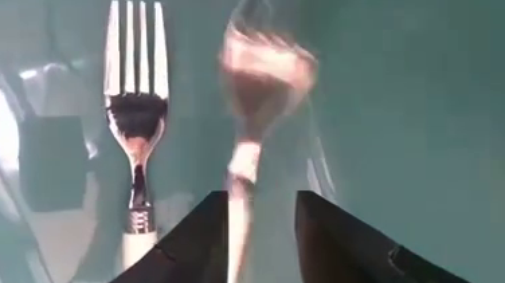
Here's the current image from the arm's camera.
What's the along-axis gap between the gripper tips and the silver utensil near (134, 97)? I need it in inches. Close to 2.7 in.
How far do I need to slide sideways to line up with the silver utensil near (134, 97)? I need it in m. Best guess: 0.047 m to the left.
